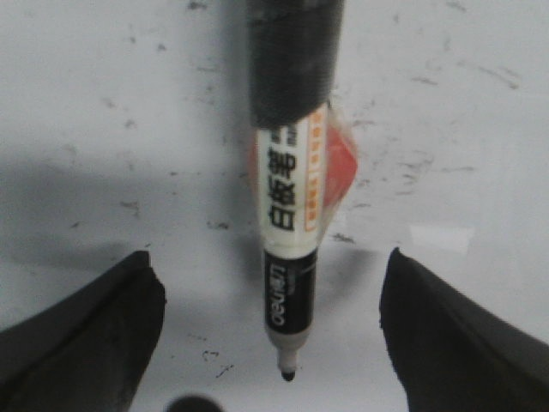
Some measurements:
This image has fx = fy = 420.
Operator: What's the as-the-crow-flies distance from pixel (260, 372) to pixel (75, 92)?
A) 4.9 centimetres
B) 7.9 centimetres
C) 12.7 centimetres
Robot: C
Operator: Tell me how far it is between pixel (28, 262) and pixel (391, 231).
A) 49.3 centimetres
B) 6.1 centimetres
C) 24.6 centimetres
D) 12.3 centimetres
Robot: D
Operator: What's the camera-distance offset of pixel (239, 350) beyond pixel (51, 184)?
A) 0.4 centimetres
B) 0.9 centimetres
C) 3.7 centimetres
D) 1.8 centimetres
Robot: C
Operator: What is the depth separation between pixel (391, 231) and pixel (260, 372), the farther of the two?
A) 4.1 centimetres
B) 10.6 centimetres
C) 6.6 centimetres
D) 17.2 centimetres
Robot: A
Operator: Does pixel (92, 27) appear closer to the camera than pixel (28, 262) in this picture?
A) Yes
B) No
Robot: A
